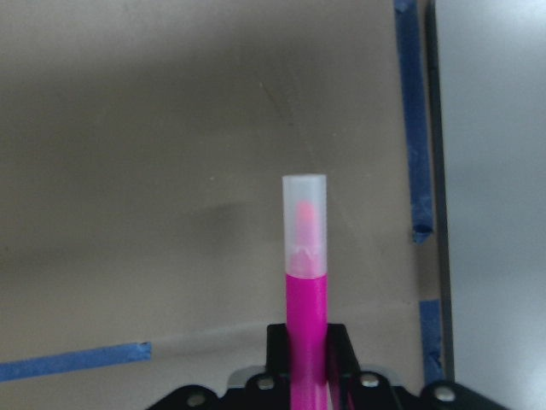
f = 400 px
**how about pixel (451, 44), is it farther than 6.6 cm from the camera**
yes

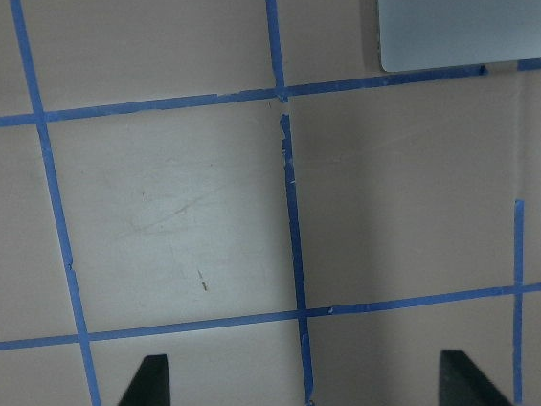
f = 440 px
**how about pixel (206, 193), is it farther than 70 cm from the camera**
no

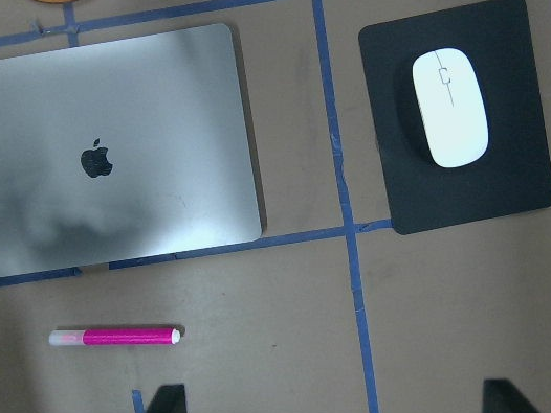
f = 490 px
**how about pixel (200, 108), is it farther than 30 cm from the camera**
yes

